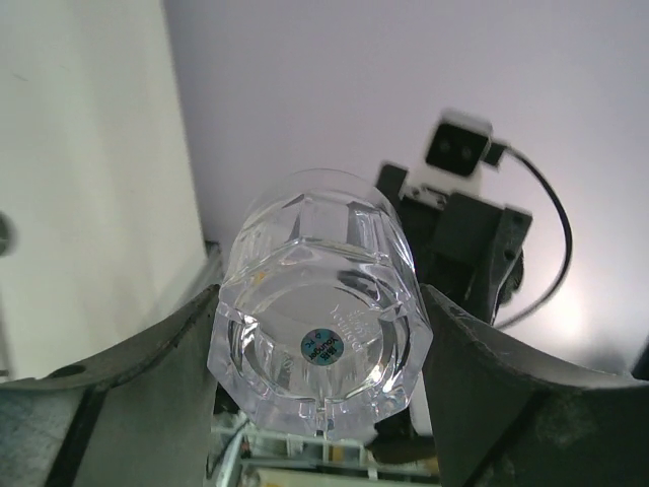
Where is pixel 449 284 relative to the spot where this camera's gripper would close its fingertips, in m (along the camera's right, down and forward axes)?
(0.097, 0.013, 0.156)

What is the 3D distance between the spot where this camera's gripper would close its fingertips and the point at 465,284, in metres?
0.185

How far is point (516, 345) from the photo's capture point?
0.087m

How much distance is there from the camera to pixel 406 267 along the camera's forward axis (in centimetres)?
12.4

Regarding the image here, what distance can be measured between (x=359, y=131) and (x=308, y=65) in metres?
0.134

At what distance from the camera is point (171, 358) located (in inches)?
3.54

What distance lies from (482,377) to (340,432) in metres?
0.059

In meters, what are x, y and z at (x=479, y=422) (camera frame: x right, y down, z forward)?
(0.032, 0.038, 0.084)

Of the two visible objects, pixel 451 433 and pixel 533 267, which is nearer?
pixel 451 433

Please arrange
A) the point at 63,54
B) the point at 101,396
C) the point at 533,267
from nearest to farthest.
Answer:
the point at 101,396, the point at 63,54, the point at 533,267

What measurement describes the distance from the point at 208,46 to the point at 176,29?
5.1 cm

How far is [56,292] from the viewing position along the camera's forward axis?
1.258 feet

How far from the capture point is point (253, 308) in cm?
11.5

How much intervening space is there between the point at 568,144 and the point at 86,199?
28.06 inches

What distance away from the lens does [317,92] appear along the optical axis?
2.126ft

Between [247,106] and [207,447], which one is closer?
[207,447]

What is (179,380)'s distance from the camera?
9.5 centimetres

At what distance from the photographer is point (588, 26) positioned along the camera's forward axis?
56.9cm

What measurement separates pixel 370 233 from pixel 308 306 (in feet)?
0.100

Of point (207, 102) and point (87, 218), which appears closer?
point (87, 218)

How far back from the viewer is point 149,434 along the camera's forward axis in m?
0.079

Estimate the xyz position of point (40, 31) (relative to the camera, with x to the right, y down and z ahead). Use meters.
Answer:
(-0.257, -0.190, 0.349)

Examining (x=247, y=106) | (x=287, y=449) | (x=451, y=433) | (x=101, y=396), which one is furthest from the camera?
(x=287, y=449)

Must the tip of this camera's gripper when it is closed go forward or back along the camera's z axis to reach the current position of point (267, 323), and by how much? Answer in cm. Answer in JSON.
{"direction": "back", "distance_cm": 3.2}

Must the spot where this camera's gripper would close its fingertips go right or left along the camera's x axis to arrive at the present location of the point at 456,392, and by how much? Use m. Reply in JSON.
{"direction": "right", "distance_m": 0.034}

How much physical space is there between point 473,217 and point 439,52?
1.376 feet

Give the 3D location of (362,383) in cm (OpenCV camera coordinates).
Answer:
(1.1, 4.3, 12.3)
